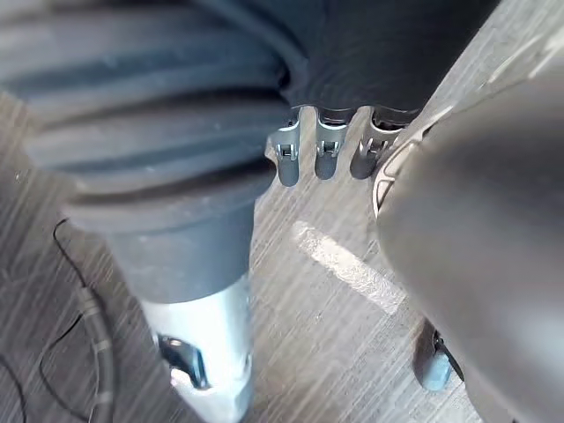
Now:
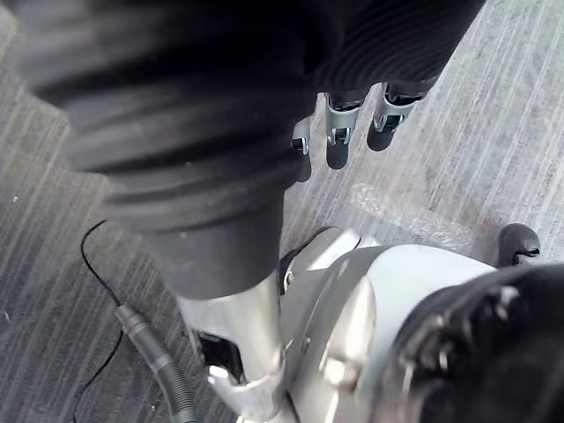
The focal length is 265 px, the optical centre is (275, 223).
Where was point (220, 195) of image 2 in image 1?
moved
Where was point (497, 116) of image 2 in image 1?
hidden
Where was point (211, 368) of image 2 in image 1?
on the gripper
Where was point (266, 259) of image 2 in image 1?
on the gripper
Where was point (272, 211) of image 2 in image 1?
on the gripper
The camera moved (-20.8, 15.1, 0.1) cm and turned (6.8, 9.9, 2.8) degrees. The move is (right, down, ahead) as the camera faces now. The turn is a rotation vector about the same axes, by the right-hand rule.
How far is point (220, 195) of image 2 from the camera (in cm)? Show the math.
Match in image 1: it moved, so can't triangulate
Estimated depth ≈ 5.4 cm
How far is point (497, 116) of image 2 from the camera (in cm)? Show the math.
Match in image 1: hidden, so can't triangulate
Estimated depth ≈ 60.9 cm
